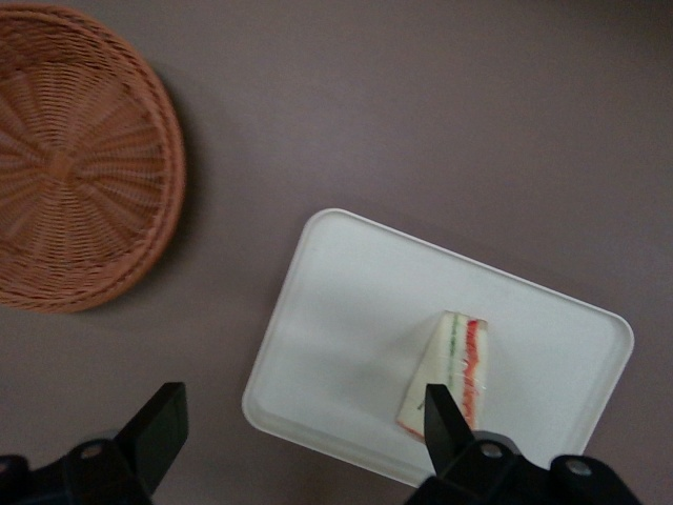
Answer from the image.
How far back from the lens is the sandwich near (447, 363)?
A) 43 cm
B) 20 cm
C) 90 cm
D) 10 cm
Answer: A
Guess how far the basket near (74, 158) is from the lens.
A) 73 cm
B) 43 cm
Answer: B
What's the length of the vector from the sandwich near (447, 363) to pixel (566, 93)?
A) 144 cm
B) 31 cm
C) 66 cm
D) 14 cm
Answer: B
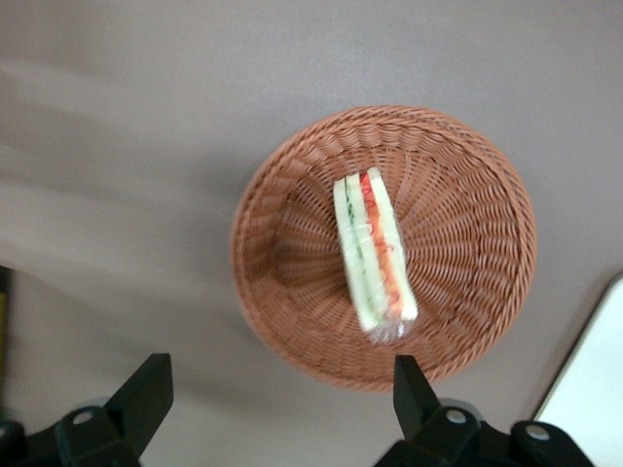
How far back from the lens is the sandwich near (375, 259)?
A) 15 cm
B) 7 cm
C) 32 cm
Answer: C
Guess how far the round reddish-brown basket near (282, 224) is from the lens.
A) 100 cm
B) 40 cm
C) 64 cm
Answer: B
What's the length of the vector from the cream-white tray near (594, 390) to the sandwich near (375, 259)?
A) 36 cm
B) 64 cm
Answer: A
